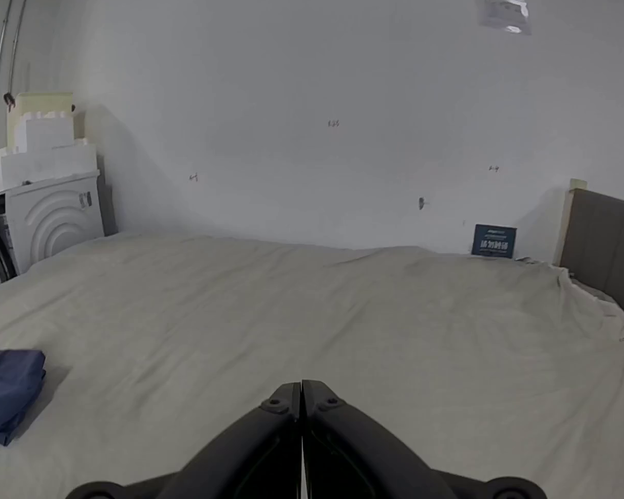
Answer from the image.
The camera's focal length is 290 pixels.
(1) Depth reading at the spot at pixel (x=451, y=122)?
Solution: 91.4 centimeters
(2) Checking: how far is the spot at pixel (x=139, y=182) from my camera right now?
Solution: 132.9 centimeters
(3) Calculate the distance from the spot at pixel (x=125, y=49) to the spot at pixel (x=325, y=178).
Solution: 133.4 centimeters
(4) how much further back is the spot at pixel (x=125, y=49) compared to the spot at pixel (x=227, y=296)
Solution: 43.9 centimeters
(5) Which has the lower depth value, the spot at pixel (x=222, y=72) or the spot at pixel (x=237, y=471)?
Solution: The spot at pixel (x=237, y=471)
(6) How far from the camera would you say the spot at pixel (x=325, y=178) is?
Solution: 109.6 centimeters
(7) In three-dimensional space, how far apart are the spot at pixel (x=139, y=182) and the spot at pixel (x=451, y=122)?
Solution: 146.0 centimeters
